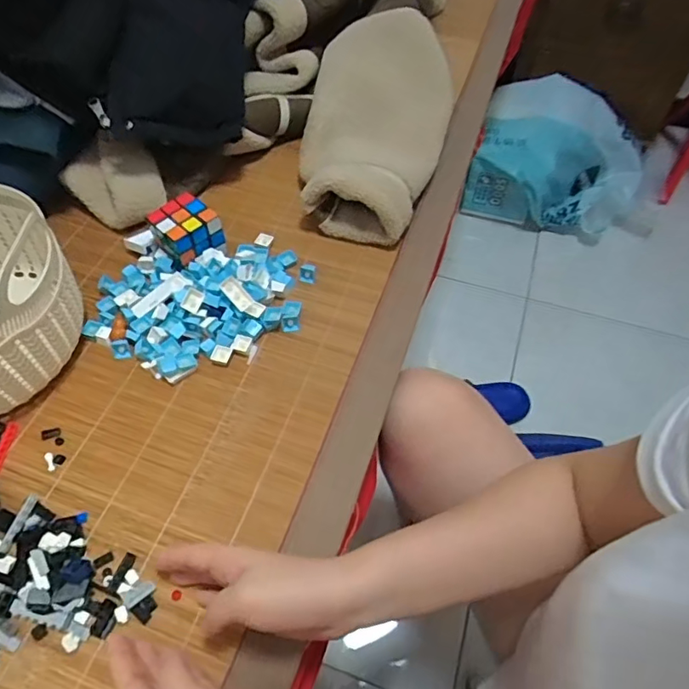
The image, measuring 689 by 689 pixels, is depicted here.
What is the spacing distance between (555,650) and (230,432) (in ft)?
1.02

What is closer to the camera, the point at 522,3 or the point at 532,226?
the point at 522,3

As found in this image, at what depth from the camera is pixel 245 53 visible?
69.9 cm

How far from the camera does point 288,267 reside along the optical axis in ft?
2.00

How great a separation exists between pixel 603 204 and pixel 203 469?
1278 millimetres

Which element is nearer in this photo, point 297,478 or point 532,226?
point 297,478

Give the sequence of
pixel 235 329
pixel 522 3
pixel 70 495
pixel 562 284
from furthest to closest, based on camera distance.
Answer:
1. pixel 562 284
2. pixel 522 3
3. pixel 235 329
4. pixel 70 495

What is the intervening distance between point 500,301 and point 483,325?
0.08 metres

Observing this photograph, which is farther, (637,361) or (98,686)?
(637,361)

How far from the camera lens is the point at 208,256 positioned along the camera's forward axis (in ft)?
1.93

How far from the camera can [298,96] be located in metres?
0.73

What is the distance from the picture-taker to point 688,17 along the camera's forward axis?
1.08 meters

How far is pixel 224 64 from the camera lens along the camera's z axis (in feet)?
2.14

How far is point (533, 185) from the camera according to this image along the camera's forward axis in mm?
1230

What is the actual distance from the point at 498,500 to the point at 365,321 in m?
0.24

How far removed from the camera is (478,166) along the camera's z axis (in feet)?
4.01

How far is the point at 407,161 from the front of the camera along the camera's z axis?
2.210 feet

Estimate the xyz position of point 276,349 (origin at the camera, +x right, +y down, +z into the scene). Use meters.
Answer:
(-0.072, 0.005, 0.550)

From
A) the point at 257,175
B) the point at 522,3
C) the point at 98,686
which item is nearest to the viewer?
the point at 98,686

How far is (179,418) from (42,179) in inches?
14.30

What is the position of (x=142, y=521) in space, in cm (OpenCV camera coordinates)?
(-17.3, 15.1, 45.0)

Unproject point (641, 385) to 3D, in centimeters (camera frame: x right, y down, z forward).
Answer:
(57.9, 8.0, 102.9)

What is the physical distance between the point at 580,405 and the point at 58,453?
890 millimetres
